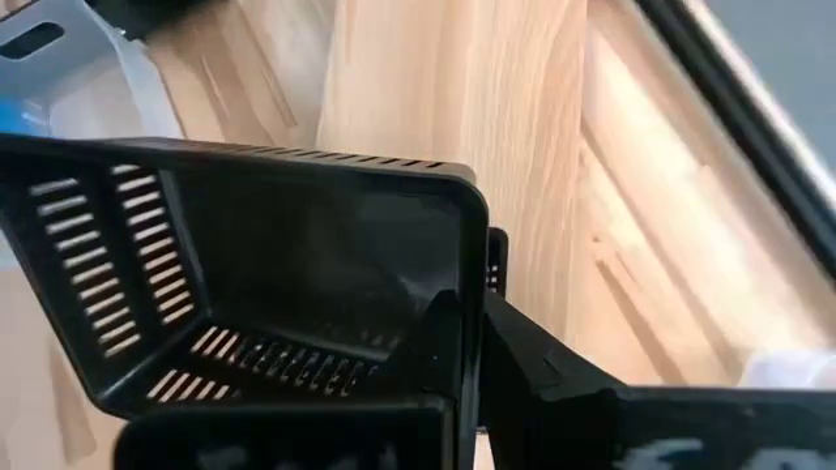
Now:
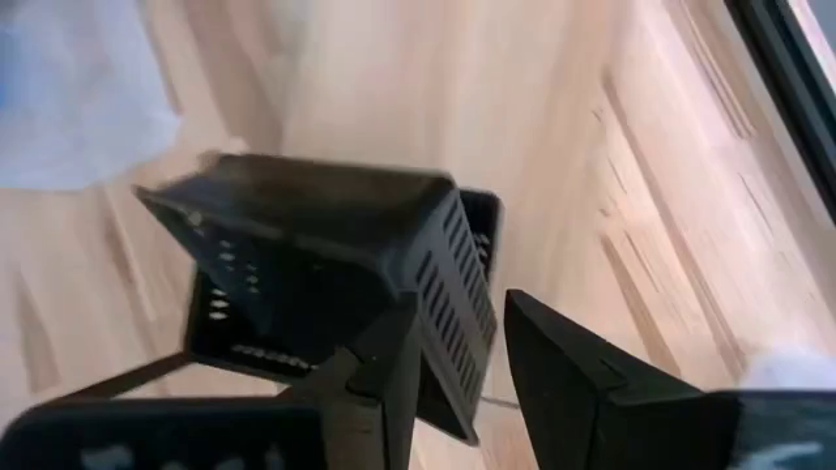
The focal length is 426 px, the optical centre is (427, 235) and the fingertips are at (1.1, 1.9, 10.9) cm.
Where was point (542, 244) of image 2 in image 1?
[547, 269]
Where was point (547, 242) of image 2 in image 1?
[551, 266]
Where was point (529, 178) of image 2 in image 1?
[529, 213]
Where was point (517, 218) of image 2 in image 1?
[523, 247]
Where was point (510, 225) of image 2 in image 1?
[516, 253]
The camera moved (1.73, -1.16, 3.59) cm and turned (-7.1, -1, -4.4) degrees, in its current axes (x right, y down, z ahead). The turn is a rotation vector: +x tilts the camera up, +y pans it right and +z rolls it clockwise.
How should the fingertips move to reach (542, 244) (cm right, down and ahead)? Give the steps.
Match in image 1: (547, 269)
Lens distortion: small
Without the rotation = (547, 269) rotated by (7.1, 1, 4.4) degrees = (554, 226)
Parallax in y = 226 - 244 = -18 px
Pixels from centre = 226 - 235 = -9 px
Depth = (focal length * move down - pixels from centre * move ahead) / parallax = (426 * (-1.16) - (-9) * 3.59) / (-18) = (-494.16 - (-32.31)) / (-18) = -461.85 / (-18) = 25.7 cm
Right of the camera = (x - centre x) * depth / focal length = (542 - 427) * 25.7 / 426 = 6.9 cm
Down from the camera = (y - centre y) * depth / focal length = (244 - 235) * 25.7 / 426 = 0.5 cm
From the fingertips = (right, down, depth) - fingertips = (6.9, 0.5, 25.7) - (1.1, 1.9, 10.9) = (5.8, -1.4, 14.8) cm
Would closing now pinch that exact spot? no
